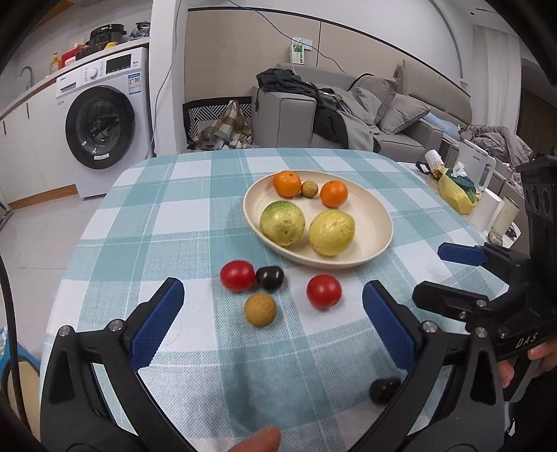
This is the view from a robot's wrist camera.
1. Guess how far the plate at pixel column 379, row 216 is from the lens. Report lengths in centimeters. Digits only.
27.4
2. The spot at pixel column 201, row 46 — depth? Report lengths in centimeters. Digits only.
109.3
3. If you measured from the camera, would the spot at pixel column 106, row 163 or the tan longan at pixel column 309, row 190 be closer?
tan longan at pixel column 309, row 190
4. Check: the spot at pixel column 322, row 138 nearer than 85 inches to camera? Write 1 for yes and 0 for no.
1
